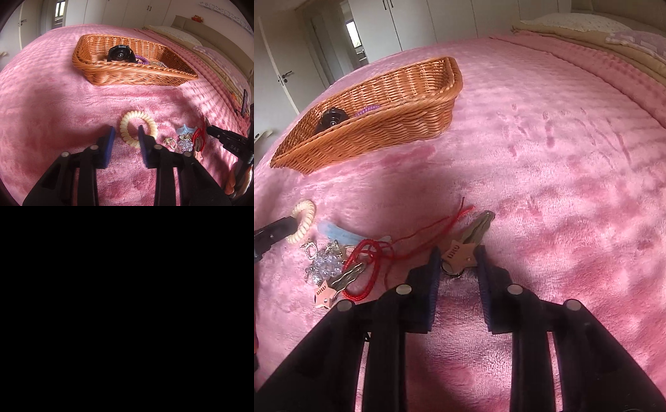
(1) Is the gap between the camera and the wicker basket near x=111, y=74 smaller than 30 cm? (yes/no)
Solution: Yes
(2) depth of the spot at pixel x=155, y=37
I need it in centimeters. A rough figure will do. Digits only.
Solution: 81
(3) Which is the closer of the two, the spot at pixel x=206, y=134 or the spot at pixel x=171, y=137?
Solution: spot at pixel x=171, y=137
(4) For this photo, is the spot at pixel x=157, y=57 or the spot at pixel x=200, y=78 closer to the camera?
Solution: spot at pixel x=157, y=57
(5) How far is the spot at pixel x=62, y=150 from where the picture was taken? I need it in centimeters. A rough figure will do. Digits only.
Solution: 9
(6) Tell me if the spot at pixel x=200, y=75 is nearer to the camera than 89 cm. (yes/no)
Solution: Yes
